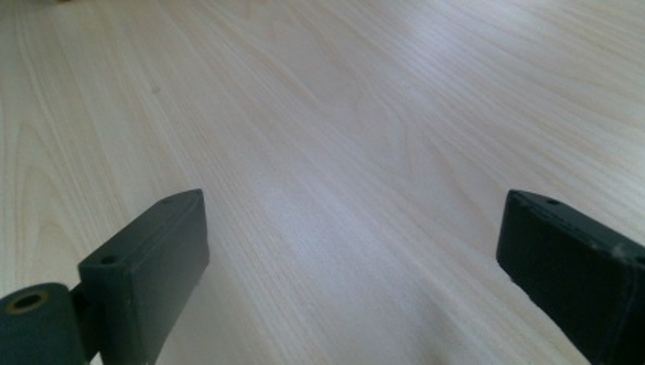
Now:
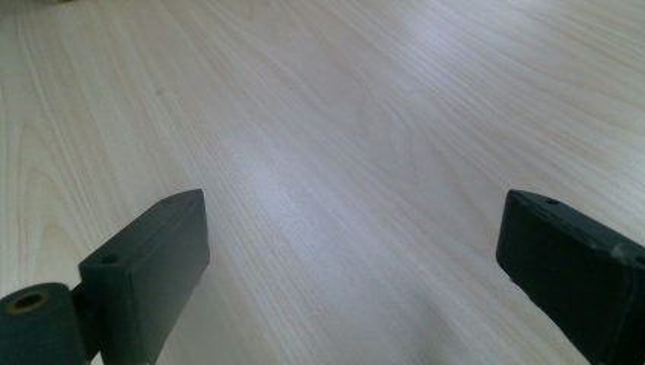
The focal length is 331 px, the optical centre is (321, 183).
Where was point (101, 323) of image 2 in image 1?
on the gripper
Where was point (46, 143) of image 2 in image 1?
[43, 142]
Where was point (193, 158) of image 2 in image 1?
[189, 156]
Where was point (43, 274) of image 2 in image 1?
[40, 273]
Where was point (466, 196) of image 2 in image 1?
[461, 191]
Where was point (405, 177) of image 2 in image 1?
[400, 172]
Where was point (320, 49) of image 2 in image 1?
[316, 46]
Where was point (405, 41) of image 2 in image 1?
[401, 37]
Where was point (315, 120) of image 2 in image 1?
[311, 117]
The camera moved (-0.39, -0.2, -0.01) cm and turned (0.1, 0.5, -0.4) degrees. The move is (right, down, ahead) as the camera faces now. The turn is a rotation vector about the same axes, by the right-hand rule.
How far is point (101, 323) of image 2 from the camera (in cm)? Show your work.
Same point in image 1: it moves with the camera, so can't triangulate
Depth ≈ 6.1 cm
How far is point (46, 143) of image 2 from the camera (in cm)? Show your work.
Same point in image 1: (43, 142)
Lens distortion: small
Without the rotation = (43, 142) rotated by (-0.1, -0.5, 0.4) degrees = (38, 140)
Shift in x = 38 - 46 = -8 px, too small to triangulate
Depth ≈ 19.3 cm
